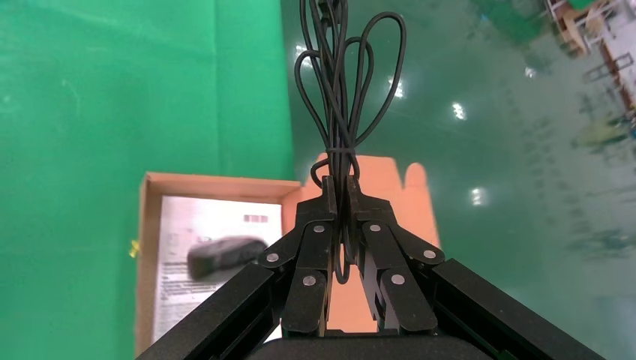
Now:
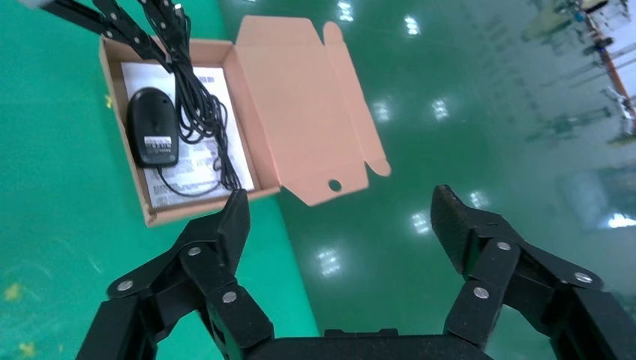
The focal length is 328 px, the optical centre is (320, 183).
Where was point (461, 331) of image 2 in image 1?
on the gripper
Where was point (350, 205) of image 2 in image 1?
out of view
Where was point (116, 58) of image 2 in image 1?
[158, 192]
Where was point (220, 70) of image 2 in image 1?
[278, 206]
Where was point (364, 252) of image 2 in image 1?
out of view
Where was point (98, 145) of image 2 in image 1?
[102, 311]
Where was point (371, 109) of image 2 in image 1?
hidden
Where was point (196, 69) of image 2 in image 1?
[250, 205]
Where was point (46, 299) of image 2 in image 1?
out of view
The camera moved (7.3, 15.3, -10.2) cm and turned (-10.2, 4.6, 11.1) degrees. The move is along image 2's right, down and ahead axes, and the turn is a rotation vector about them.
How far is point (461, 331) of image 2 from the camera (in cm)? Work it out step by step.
Same point in image 1: it moves with the camera, so can't triangulate
Estimated depth ≈ 7.3 cm
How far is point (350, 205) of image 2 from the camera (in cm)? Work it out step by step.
Same point in image 1: out of view, so can't triangulate
Estimated depth ≈ 61.3 cm
